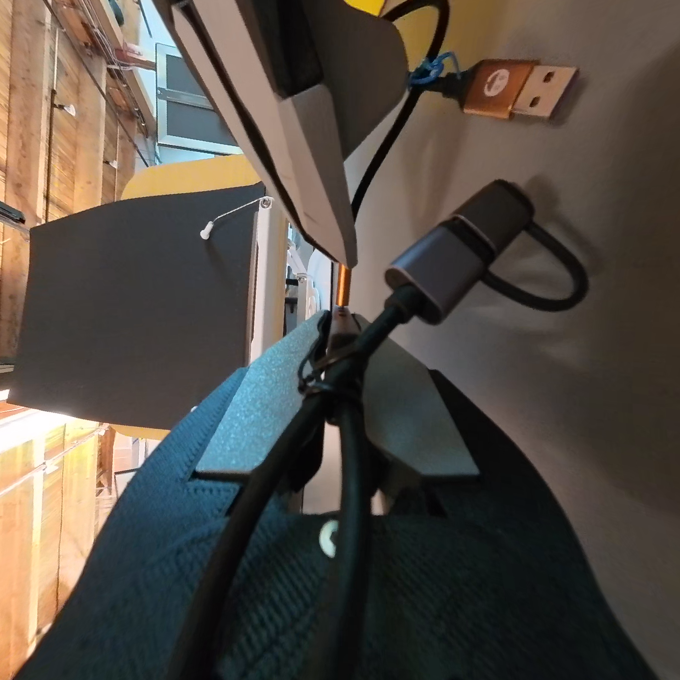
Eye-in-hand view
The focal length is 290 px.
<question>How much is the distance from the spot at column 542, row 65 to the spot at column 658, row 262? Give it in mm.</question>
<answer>84 mm.</answer>
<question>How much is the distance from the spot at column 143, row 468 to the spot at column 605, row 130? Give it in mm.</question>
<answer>157 mm.</answer>
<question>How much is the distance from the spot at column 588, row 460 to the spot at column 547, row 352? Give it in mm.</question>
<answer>35 mm.</answer>
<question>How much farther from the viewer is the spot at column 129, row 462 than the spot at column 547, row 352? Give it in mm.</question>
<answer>4675 mm.</answer>
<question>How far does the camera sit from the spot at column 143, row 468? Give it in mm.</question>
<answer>65 mm.</answer>
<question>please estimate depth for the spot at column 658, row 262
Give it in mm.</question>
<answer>73 mm.</answer>
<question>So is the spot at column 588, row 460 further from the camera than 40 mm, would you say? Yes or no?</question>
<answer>Yes.</answer>
